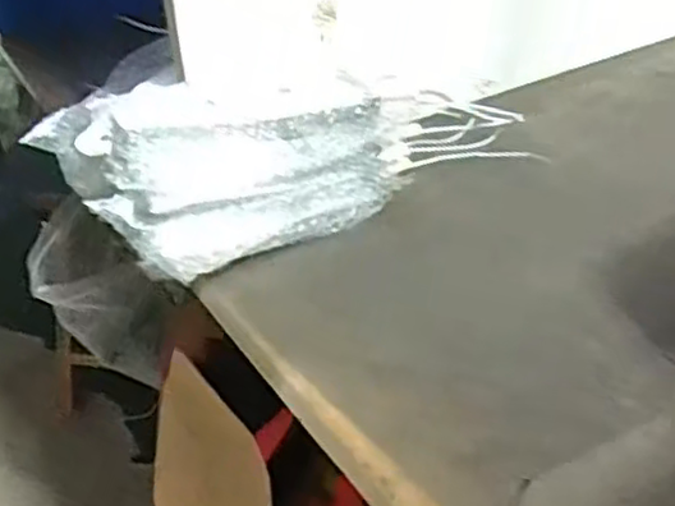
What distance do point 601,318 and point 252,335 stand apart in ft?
0.56

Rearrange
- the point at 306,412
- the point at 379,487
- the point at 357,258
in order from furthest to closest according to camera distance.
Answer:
the point at 357,258 > the point at 306,412 > the point at 379,487

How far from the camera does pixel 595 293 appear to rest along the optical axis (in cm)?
43.7

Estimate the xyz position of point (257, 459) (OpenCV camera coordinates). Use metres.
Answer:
(-0.055, 0.142, 0.586)

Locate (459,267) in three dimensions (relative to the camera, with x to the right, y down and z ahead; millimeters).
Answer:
(65, 8, 455)

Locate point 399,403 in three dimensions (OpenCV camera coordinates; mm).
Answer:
(28, 67, 381)

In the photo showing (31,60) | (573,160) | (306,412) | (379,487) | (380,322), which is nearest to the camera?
(379,487)

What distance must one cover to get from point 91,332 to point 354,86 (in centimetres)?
32.9

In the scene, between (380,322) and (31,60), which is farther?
(31,60)

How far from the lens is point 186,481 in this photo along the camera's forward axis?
668mm

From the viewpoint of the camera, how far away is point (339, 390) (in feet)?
1.28

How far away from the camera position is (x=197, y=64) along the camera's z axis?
1.574 feet

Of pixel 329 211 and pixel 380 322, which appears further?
pixel 329 211

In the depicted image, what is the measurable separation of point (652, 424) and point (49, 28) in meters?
0.63

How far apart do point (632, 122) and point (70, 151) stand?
1.226ft

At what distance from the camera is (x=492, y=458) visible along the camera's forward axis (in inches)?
13.90

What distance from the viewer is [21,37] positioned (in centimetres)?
76.4

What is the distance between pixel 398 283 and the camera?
0.45 m

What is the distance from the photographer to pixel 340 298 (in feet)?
1.45

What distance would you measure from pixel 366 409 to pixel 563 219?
0.18m

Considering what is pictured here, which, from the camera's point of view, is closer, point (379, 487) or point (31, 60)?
point (379, 487)

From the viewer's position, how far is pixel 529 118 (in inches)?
23.06

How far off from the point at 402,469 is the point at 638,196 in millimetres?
240
